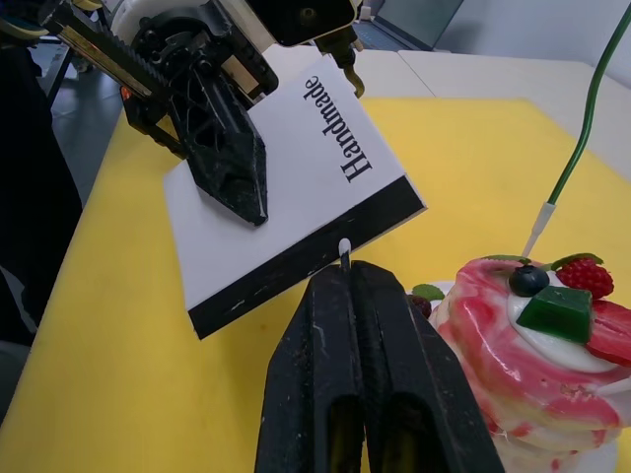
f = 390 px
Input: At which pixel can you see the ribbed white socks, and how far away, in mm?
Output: ribbed white socks not found
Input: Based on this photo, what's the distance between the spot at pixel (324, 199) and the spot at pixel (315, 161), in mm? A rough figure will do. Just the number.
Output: 14
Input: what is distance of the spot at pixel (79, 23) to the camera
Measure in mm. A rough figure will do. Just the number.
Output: 115
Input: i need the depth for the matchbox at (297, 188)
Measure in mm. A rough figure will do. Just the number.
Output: 120
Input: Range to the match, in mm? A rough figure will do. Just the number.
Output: 104
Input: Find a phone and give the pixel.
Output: phone not visible
